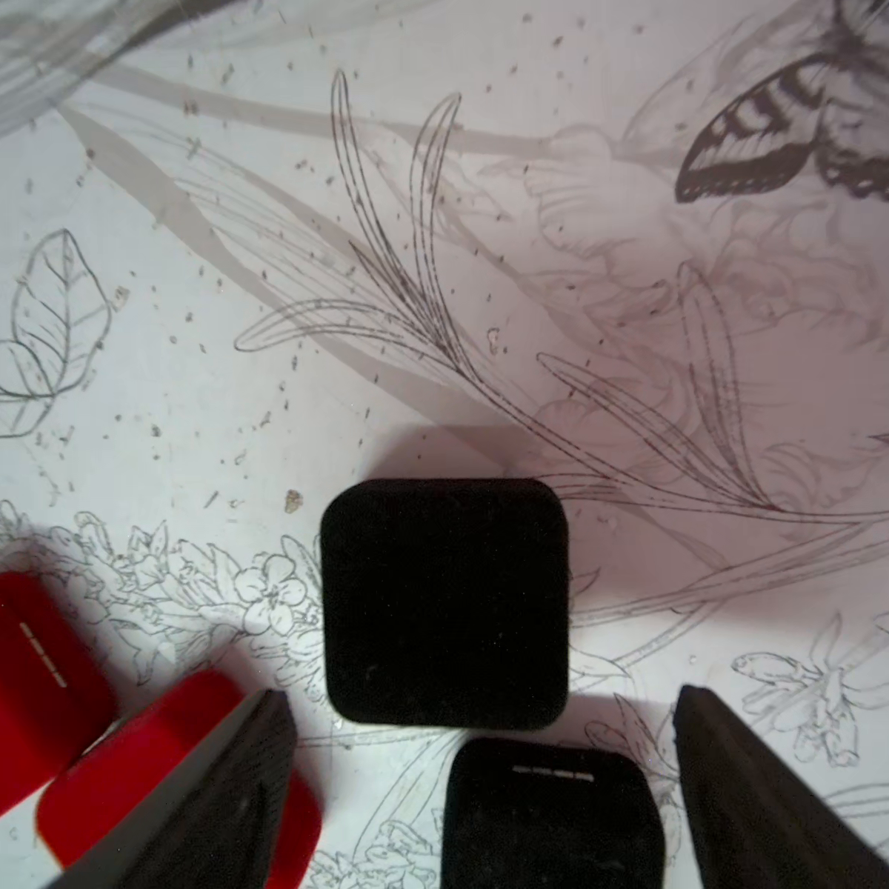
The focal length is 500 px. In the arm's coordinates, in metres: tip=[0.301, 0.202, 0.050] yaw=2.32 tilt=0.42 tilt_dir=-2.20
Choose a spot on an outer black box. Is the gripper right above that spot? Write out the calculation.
Outer black box: at (444, 601)
Spot straight below the gripper: (492, 658)
Error right in the image: about -0.012 m
Error up in the image: about 0.014 m
Image right, in the arm's axes = (cos(yaw), sin(yaw)) = (cos(2.32), sin(2.32)) = (-0.681, 0.732)
Image up, in the arm's axes = (-sin(yaw), cos(yaw)) = (-0.732, -0.681)
Move = error right * image right + error up * image up = -0.012 * (-0.681, 0.732) + 0.014 * (-0.732, -0.681) = (-0.002, -0.018) m
New position = tip + move = (0.301, 0.202) + (-0.002, -0.018) = (0.299, 0.184) m
Length of the move = sqrt((-0.002)^2 + (-0.018)^2) = 0.018 m
Lined up (within 0.02 m)? 0.018 < 0.02, so yes
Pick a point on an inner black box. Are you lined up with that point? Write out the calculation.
Inner black box: at (551, 816)
Spot straight below the gripper: (492, 658)
Error right in the image: about 0.014 m
Error up in the image: about -0.036 m
Image right, in the arm's axes = (cos(yaw), sin(yaw)) = (cos(2.32), sin(2.32)) = (-0.681, 0.732)
Image up, in the arm's axes = (-sin(yaw), cos(yaw)) = (-0.732, -0.681)
Move = error right * image right + error up * image up = 0.014 * (-0.681, 0.732) + (-0.036) * (-0.732, -0.681) = (0.017, 0.035) m
New position = tip + move = (0.301, 0.202) + (0.017, 0.035) = (0.318, 0.237) m
Length of the move = sqrt(0.017^2 + 0.035^2) = 0.039 m
Lined up (within 0.02 m)? 0.039 >= 0.02, so no
